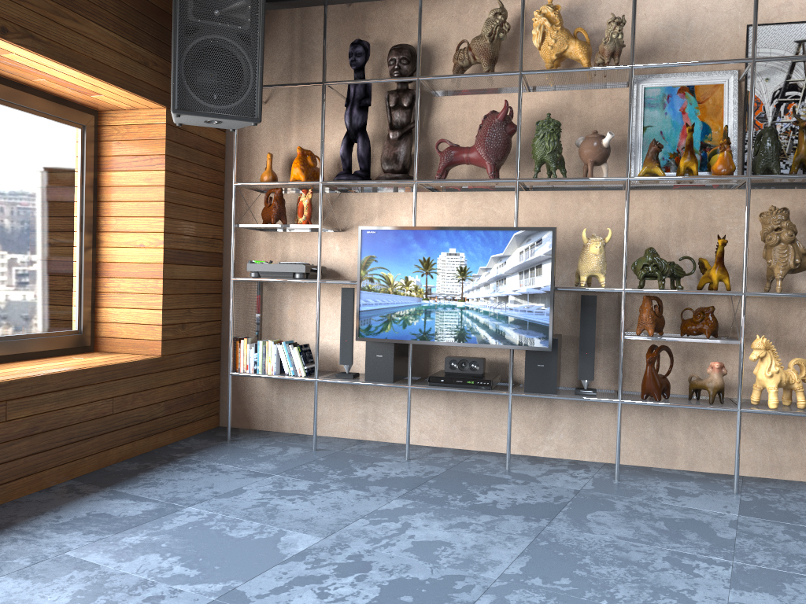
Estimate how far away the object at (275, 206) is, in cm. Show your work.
Edge pixels: (274, 188), (273, 224)
Actual size ≈ 22.1 cm
Size in pixels = √((274 - 273)² + (224 - 188)²) = 36 px
Focal length ≈ 700 px
Distance from the camera = focal length × actual size / size in pixels = 700 × 22.1 / 36 = 429.7 cm
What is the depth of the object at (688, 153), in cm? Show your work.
Edge pixels: (693, 123), (691, 176)
Actual size ≈ 27.5 cm
Size in pixels = √((693 - 691)² + (176 - 123)²) = 53 px
Distance from the camera = focal length × actual size / size in pixels = 700 × 27.5 / 53 = 363.2 cm
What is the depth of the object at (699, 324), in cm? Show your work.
Edge pixels: (681, 323), (718, 323)
Actual size ≈ 19.2 cm
Size in pixels = 718 - 681 = 37 px
Distance from the camera = focal length × actual size / size in pixels = 700 × 19.2 / 37 = 363.2 cm
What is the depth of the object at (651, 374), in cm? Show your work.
Edge pixels: (663, 345), (656, 401)
Actual size ≈ 29.8 cm
Size in pixels = √((663 - 656)² + (401 - 345)²) = 56 px
Distance from the camera = focal length × actual size / size in pixels = 700 × 29.8 / 56 = 372.5 cm
